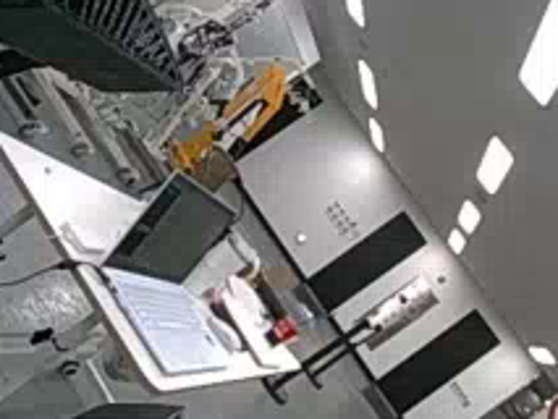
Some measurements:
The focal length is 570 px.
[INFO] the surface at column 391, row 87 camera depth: 6.91 m
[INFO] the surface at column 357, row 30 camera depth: 6.90 m
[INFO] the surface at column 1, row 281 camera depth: 2.35 m
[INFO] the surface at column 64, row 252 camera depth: 1.08 m
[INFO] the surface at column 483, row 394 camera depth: 9.27 m
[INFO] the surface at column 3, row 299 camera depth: 2.31 m
